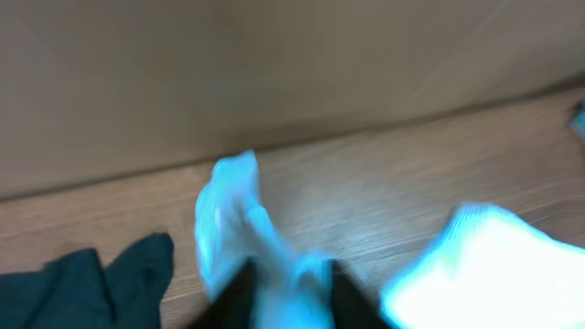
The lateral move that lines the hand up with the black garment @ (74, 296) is 25.1 centimetres left.
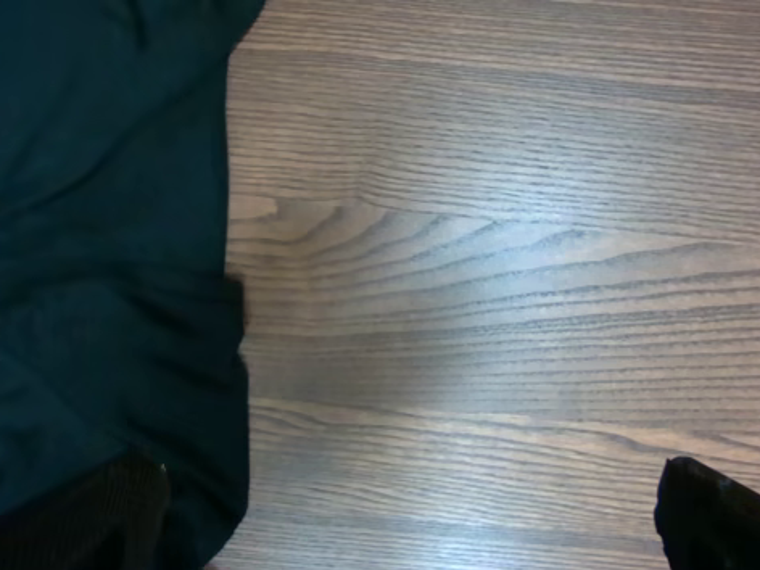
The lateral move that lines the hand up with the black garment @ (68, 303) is 19.8 centimetres left.
